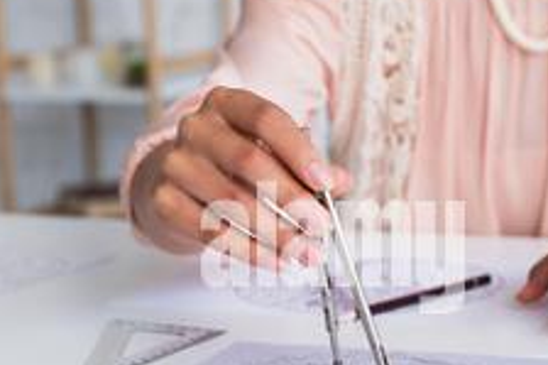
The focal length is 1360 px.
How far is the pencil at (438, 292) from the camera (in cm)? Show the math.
Opposite edges: (370, 310), (492, 278)
True size across the line of sight: about 7.4 cm
Size in the image = sqrt((492 - 370)^2 + (310 - 278)^2) = 126 px
Depth = focal length * true size / size in the image = 1360 * 7.4 / 126 = 79.9 cm
